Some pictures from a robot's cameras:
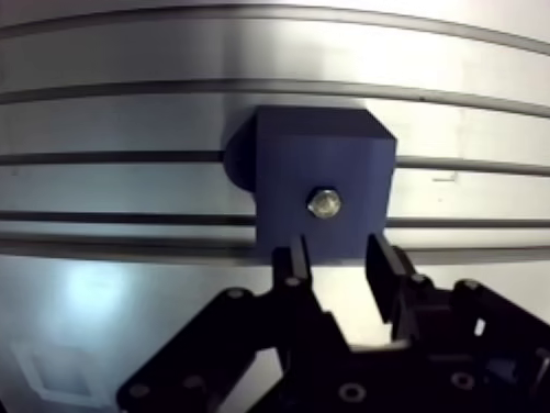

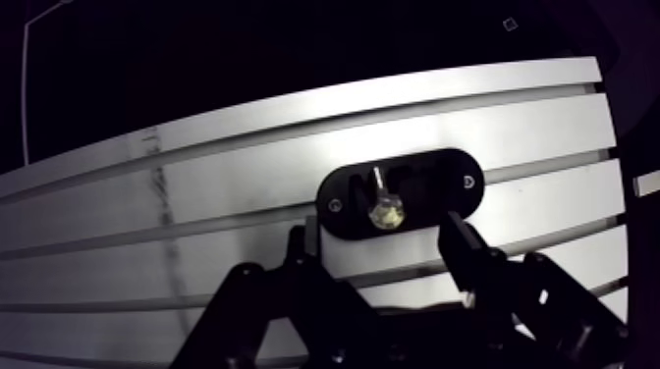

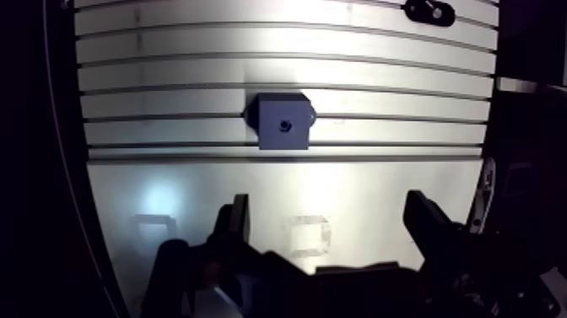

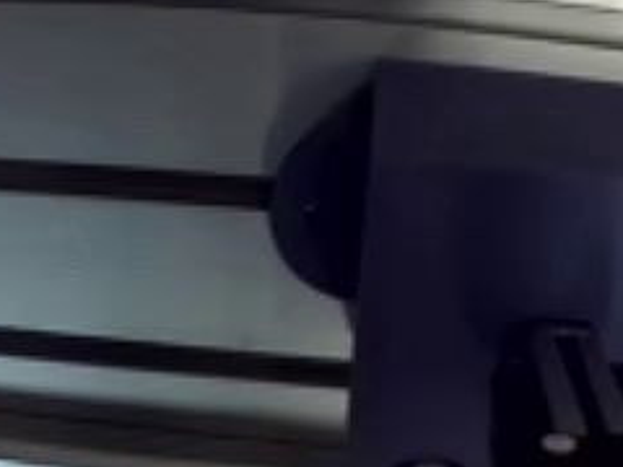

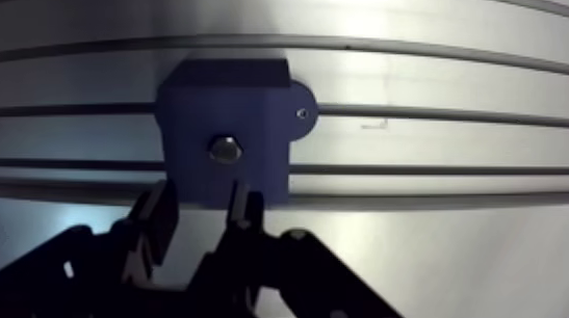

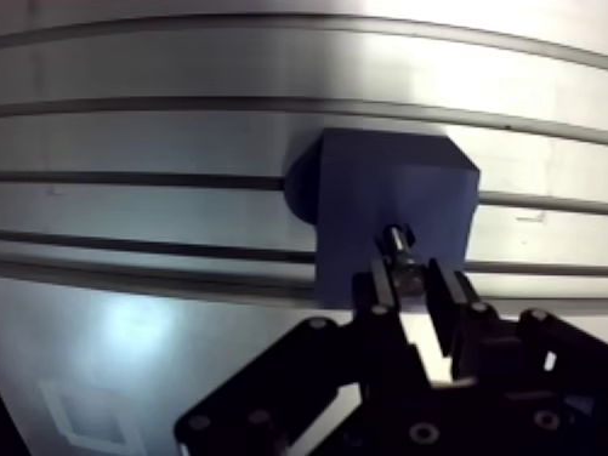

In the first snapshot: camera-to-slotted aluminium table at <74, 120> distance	272 mm
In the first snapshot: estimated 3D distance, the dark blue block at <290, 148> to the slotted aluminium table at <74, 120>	164 mm
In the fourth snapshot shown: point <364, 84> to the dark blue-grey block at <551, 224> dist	77 mm
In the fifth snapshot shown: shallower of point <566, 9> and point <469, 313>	point <566, 9>
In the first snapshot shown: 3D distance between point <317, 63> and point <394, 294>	174 mm
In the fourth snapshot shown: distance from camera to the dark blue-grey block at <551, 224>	172 mm
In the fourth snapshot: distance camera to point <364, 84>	234 mm
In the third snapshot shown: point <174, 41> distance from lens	478 mm
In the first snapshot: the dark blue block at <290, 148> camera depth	217 mm
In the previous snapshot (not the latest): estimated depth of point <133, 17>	256 mm
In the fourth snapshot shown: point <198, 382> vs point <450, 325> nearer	point <450, 325>
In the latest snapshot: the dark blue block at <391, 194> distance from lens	213 mm
